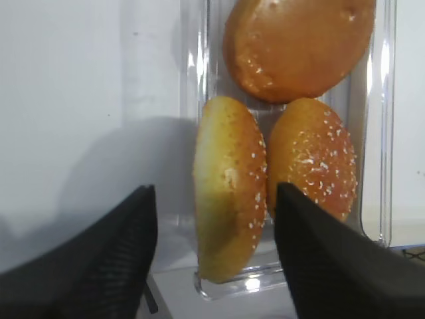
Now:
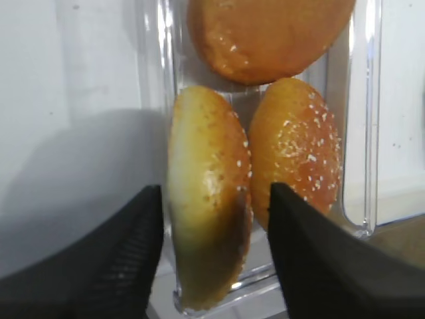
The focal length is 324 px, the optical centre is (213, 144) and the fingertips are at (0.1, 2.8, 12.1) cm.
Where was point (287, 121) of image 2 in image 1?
[302, 132]
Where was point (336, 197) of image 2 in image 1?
[350, 208]
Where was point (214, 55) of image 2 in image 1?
[242, 75]
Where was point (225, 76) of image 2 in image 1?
[251, 94]
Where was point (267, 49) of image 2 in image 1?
[289, 73]
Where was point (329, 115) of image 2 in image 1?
[345, 132]
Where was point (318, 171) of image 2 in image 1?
[330, 178]
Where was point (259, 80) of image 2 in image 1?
[282, 99]
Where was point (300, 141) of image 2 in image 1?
[313, 150]
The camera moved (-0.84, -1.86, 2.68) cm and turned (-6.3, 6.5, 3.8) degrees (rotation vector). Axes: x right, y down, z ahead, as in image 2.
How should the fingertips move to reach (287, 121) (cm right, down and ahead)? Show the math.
Same point in image 1: (302, 132)
Lens distortion: small
Corrected for the turn = (302, 132) rotated by (6.3, -6.5, -3.8) degrees = (262, 92)
Shift in y = 92 - 121 = -29 px
Pixels from centre = 92 - 144 = -52 px
Depth = (focal length · move down - pixels from centre · move ahead) / shift = (324 · (-1.86) - (-52) · 2.68) / (-29) = (-602.64 - (-139.36)) / (-29) = -463.28 / (-29) = 16.0 cm
Right of the camera = (x - centre x) · depth / focal length = (287 - 213) · 16.0 / 324 = 3.7 cm
Down from the camera = (y - centre y) · depth / focal length = (121 - 144) · 16.0 / 324 = -1.1 cm
Offset = (right, down, depth) - fingertips = (3.7, -1.1, 16.0) - (0.1, 2.8, 12.1) = (3.6, -3.9, 3.9) cm
If I closed now, would that point be between the fingertips? no
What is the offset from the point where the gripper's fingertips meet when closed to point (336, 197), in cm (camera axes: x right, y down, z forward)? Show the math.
Same point in image 1: (350, 208)
Lens distortion: small
Corrected for the turn = (350, 208) rotated by (6.3, -6.5, -3.8) degrees = (309, 162)
Shift in y = 162 - 197 = -35 px
Pixels from centre = 162 - 144 = 18 px
Depth = (focal length · move down - pixels from centre · move ahead) / shift = (324 · (-1.86) - 18 · 2.68) / (-35) = (-602.64 - 48.24) / (-35) = -650.88 / (-35) = 18.6 cm
Right of the camera = (x - centre x) · depth / focal length = (336 - 213) · 18.6 / 324 = 7.1 cm
Down from the camera = (y - centre y) · depth / focal length = (197 - 144) · 18.6 / 324 = 3.0 cm
Offset = (right, down, depth) - fingertips = (7.1, 3.0, 18.6) - (0.1, 2.8, 12.1) = (7.0, 0.2, 6.5) cm
If I closed now, would that point be between the fingertips? no
